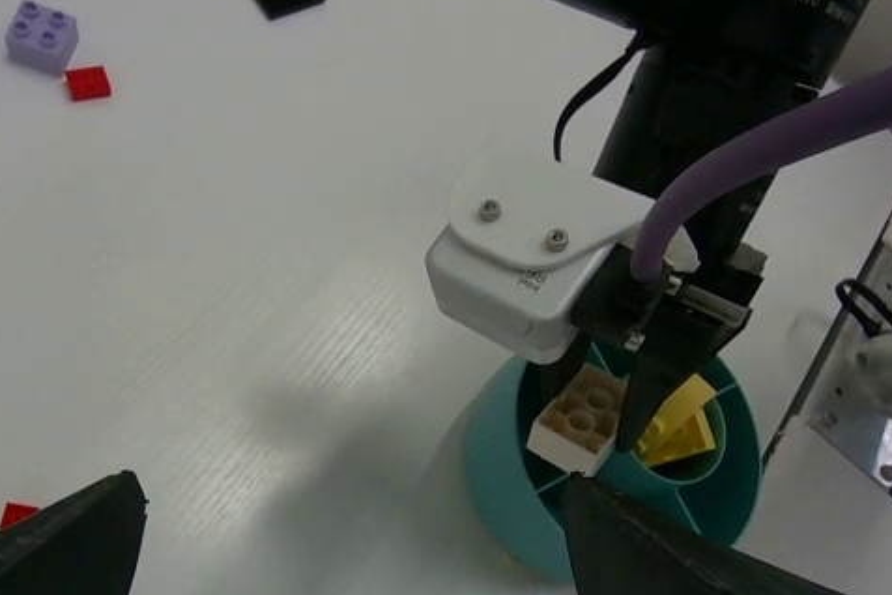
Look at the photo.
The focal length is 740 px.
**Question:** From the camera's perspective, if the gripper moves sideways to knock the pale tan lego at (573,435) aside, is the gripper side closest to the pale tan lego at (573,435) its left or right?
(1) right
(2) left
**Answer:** 1

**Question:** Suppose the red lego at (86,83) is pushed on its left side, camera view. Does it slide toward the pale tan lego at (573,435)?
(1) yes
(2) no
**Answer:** 1

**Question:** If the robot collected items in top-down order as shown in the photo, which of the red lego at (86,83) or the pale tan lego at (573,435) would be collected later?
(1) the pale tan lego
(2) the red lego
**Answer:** 1

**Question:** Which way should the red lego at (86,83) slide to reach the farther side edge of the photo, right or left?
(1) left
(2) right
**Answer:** 2

